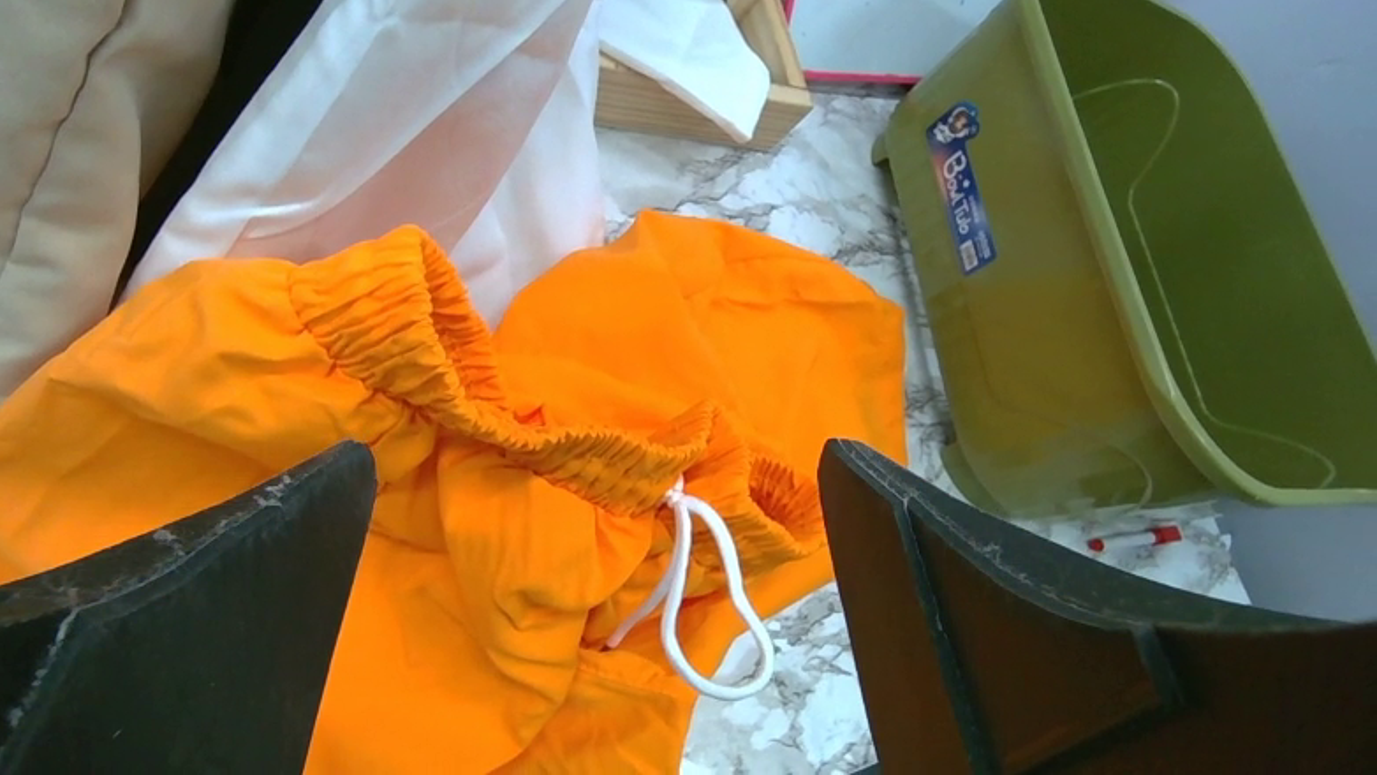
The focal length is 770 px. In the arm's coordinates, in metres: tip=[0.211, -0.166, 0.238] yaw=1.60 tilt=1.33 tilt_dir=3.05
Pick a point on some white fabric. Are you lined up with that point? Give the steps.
White fabric: pixel (675, 39)
Spot straight below the gripper: (407, 585)
Offset right in the picture ~ 0.127 m
Offset up in the picture ~ 0.351 m
Picture right, in the arm's axes = (cos(yaw), sin(yaw)) = (cos(1.60), sin(1.60)) = (-0.029, 1.000)
Picture up, in the arm's axes = (-sin(yaw), cos(yaw)) = (-1.000, -0.029)
Move = offset right * picture right + offset up * picture up = 0.127 * (-0.029, 1.000) + 0.351 * (-1.000, -0.029) = (-0.355, 0.117) m
Target = tip + move = (0.211, -0.166) + (-0.355, 0.117) = (-0.144, -0.049) m
Length of the move = sqrt((-0.355)**2 + 0.117**2) = 0.374 m
Lined up (within 0.02 m)? 0.374 >= 0.02, so no
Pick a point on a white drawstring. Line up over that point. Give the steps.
White drawstring: pixel (684, 502)
Spot straight below the gripper: (407, 585)
Offset right in the picture ~ 0.078 m
Offset up in the picture ~ 0.024 m
Picture right, in the arm's axes = (cos(yaw), sin(yaw)) = (cos(1.60), sin(1.60)) = (-0.029, 1.000)
Picture up, in the arm's axes = (-sin(yaw), cos(yaw)) = (-1.000, -0.029)
Move = offset right * picture right + offset up * picture up = 0.078 * (-0.029, 1.000) + 0.024 * (-1.000, -0.029) = (-0.026, 0.077) m
Target = tip + move = (0.211, -0.166) + (-0.026, 0.077) = (0.185, -0.089) m
Length of the move = sqrt((-0.026)**2 + 0.077**2) = 0.081 m
Already lined up (within 0.02 m)? 0.081 >= 0.02, so no
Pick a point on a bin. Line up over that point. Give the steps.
Bin: pixel (1156, 360)
Spot straight below the gripper: (407, 585)
Offset right in the picture ~ 0.335 m
Offset up in the picture ~ 0.115 m
Picture right, in the arm's axes = (cos(yaw), sin(yaw)) = (cos(1.60), sin(1.60)) = (-0.029, 1.000)
Picture up, in the arm's axes = (-sin(yaw), cos(yaw)) = (-1.000, -0.029)
Move = offset right * picture right + offset up * picture up = 0.335 * (-0.029, 1.000) + 0.115 * (-1.000, -0.029) = (-0.125, 0.332) m
Target = tip + move = (0.211, -0.166) + (-0.125, 0.332) = (0.086, 0.166) m
Length of the move = sqrt((-0.125)**2 + 0.332**2) = 0.355 m
Already lined up (within 0.02 m)? 0.355 >= 0.02, so no
